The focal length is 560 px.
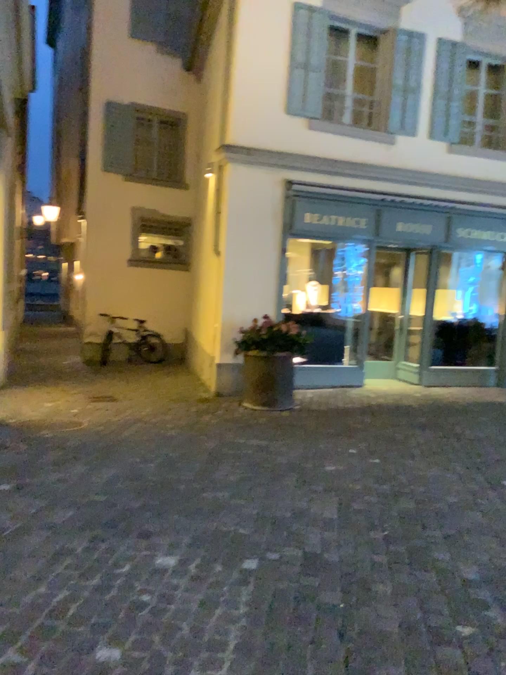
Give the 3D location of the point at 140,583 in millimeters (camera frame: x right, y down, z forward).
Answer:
(-480, 1080, 2379)

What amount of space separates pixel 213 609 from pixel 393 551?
108cm

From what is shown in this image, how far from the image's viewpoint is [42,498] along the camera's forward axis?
10.7 ft

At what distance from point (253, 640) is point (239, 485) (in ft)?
5.66

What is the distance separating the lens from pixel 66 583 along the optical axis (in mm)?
2344

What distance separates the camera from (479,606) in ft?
7.73

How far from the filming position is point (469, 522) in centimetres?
331

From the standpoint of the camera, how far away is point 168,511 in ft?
10.5

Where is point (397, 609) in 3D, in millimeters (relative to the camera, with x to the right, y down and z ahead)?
(604, 1153, 2301)

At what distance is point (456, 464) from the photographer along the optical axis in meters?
4.51

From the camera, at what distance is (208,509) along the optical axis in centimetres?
328

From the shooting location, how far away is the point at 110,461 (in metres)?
4.04

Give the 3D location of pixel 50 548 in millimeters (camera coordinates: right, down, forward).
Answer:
(-962, 1039, 2650)

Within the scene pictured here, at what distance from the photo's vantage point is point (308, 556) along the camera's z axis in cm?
274
